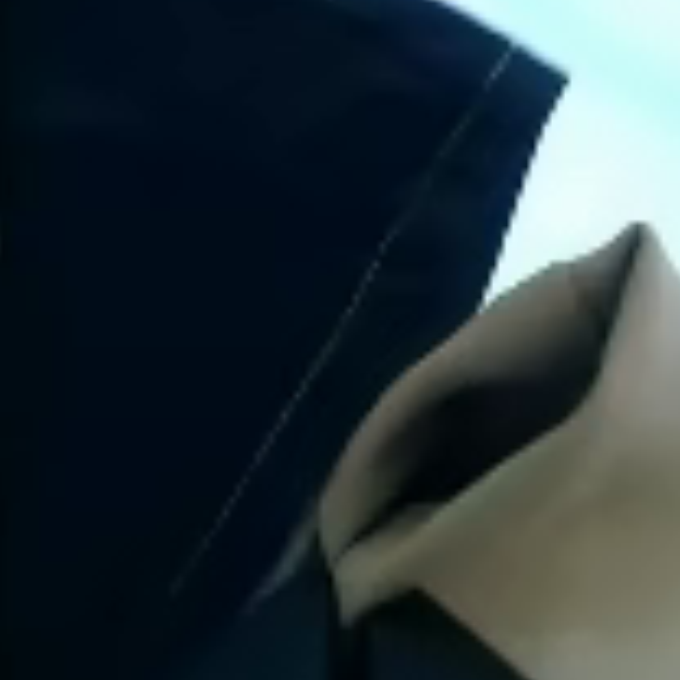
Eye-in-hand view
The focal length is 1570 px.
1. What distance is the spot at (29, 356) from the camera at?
Roughly 30.9cm.
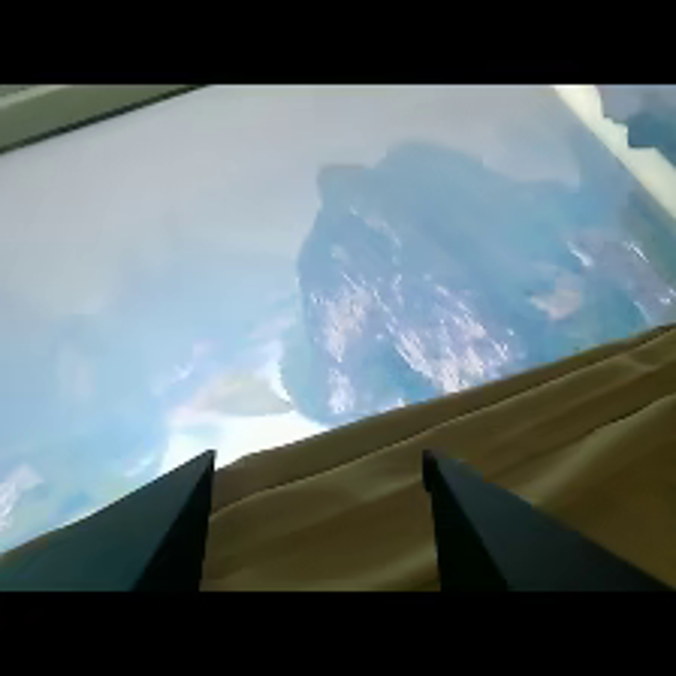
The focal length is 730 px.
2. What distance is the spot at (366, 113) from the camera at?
Roughly 61.3cm.
